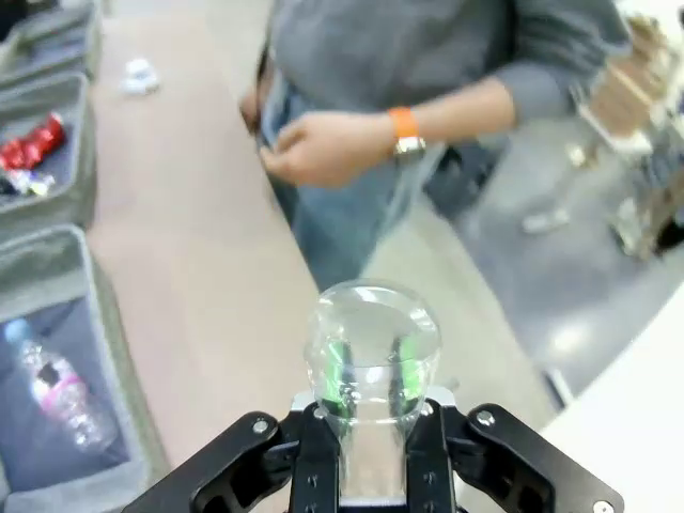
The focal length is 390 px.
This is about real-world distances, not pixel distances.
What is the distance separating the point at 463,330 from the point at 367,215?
1.17 meters

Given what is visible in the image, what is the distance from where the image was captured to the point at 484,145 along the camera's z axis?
1.75 metres

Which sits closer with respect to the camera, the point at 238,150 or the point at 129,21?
the point at 238,150

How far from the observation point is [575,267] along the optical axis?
204.0cm

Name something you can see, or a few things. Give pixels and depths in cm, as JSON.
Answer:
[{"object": "cup", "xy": [371, 332], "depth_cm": 12.5}]

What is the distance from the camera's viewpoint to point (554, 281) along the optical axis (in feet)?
6.35

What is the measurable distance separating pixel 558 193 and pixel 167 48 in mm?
2568

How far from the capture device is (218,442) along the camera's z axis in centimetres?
10.4

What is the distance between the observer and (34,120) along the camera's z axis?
49.2 centimetres

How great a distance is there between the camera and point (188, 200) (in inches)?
19.72

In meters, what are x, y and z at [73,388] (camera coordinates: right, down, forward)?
(-0.251, 0.114, 0.296)

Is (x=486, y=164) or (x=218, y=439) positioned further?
(x=486, y=164)

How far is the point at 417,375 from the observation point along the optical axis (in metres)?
0.11

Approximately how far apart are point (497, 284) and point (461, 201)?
0.47m

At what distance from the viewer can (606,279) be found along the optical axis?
2052 mm

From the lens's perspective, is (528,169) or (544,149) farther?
(544,149)

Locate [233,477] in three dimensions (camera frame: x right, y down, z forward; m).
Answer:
(-0.030, 0.060, 0.098)

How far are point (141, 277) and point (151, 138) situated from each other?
25.3 centimetres
